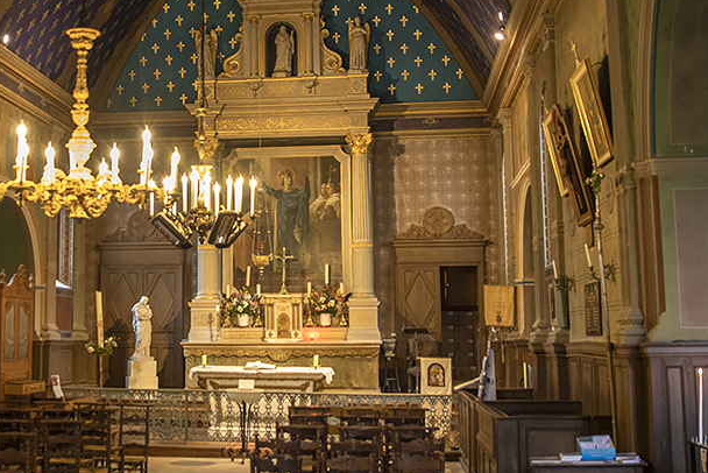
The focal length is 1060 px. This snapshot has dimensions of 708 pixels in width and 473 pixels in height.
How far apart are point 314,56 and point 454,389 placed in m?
7.80

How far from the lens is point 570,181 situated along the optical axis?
10.8 meters

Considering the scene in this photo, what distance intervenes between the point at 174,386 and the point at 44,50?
6.66 m

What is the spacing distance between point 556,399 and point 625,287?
386 cm

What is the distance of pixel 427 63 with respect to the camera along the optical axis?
20.5 m

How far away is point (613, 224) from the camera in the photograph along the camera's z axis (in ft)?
30.6

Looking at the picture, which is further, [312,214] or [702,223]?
[312,214]

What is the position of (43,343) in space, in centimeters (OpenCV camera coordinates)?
(-521, 180, 1747)

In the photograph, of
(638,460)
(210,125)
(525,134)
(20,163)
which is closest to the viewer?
(638,460)

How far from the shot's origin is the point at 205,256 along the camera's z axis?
19.4m

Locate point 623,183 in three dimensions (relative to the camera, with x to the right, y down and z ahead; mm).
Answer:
(2059, -422, 8551)

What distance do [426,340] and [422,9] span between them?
625 centimetres

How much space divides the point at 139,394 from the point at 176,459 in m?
2.20

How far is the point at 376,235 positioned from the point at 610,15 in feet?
38.2

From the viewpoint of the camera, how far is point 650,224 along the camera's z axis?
26.9 ft

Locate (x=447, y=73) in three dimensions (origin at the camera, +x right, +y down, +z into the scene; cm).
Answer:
(176, -311, 2048)

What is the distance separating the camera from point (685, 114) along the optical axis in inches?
324

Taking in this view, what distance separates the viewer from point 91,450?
11.4m

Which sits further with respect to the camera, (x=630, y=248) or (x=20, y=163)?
(x=20, y=163)

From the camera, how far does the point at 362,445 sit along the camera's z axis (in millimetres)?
9072

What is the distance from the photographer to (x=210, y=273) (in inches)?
766

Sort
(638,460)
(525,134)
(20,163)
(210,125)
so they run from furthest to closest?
(210,125), (525,134), (20,163), (638,460)

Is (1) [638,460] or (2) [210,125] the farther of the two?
(2) [210,125]
